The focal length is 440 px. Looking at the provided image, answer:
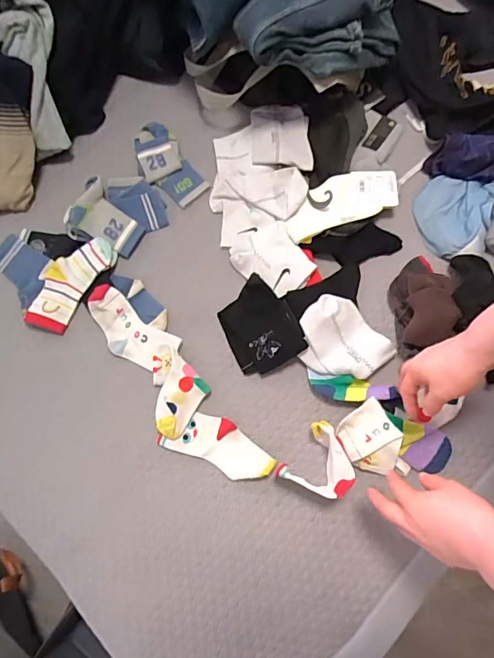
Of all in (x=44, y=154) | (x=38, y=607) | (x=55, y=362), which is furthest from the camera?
(x=38, y=607)

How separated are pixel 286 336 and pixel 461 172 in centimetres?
39.8

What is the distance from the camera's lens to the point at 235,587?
0.581 metres

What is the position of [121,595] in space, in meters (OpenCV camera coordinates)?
(-0.166, 0.352, 0.575)

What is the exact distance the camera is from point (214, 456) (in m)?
0.625

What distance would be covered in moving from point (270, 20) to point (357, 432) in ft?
1.908

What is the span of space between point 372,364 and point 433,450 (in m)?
0.140

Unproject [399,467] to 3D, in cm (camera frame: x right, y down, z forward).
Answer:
(20.9, 19.1, 60.1)

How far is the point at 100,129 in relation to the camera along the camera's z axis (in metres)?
0.777

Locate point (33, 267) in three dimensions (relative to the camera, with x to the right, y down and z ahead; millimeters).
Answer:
(-343, -99, 703)

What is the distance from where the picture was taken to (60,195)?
2.488 ft

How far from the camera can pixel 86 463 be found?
62.8 cm

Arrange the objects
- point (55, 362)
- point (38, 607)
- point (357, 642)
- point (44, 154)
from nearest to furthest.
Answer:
point (357, 642), point (55, 362), point (44, 154), point (38, 607)

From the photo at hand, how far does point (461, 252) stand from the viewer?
0.683 metres

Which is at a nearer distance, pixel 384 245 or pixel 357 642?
pixel 357 642

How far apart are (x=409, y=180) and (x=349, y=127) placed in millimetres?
136

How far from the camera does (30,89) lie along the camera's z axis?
2.209 feet

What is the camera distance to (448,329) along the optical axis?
60.7 cm

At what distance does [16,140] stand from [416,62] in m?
0.686

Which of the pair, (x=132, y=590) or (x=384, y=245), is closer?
(x=132, y=590)

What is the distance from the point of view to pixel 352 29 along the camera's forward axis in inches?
25.42

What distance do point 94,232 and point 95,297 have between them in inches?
4.53

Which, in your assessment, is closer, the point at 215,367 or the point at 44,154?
the point at 215,367
